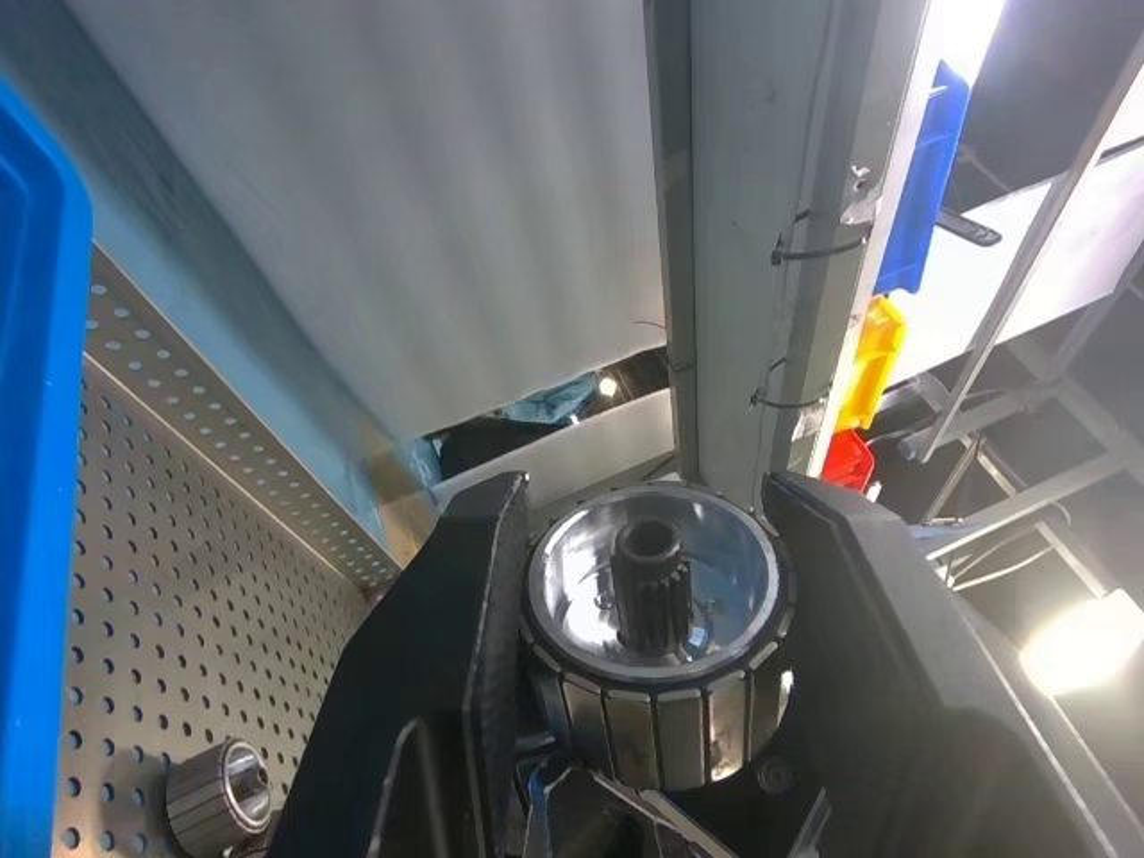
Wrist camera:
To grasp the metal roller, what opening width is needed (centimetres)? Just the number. 2.8
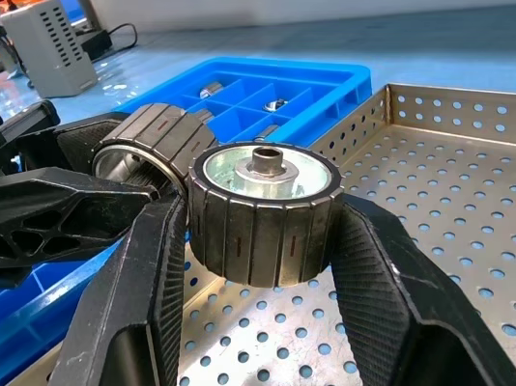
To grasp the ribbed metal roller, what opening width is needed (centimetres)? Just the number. 3.3
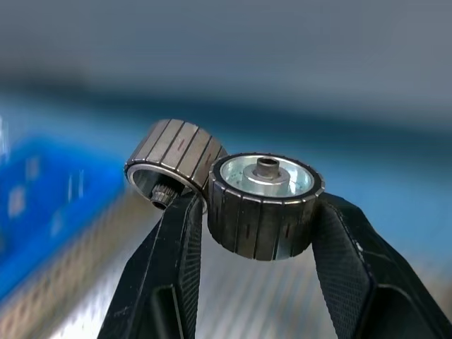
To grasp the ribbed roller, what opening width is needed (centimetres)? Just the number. 3.2
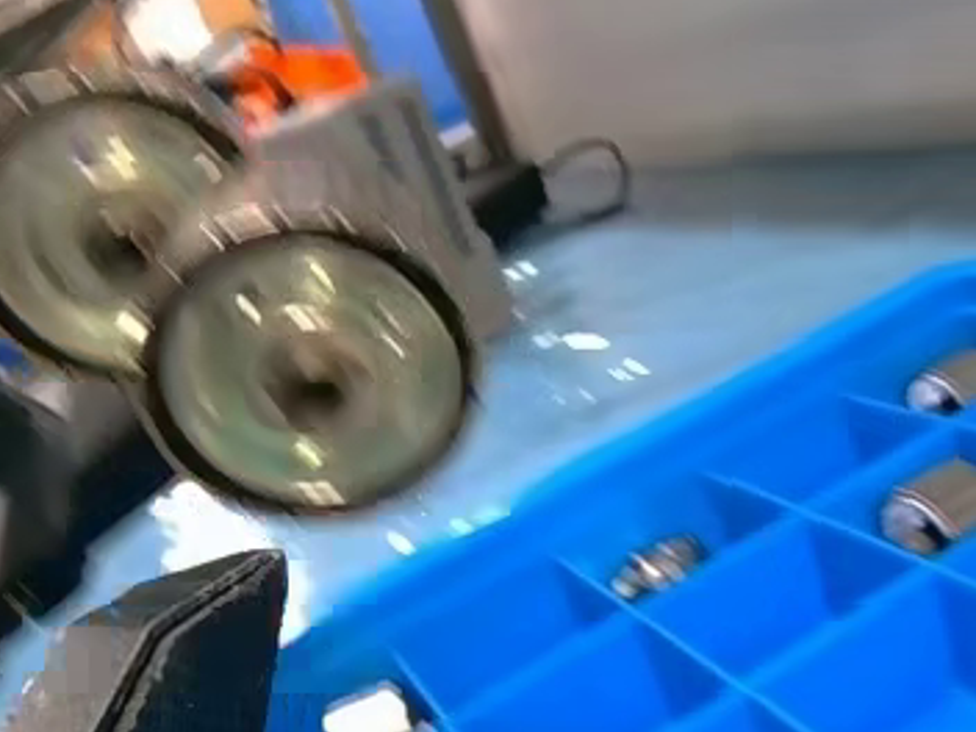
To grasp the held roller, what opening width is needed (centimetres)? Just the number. 3.3
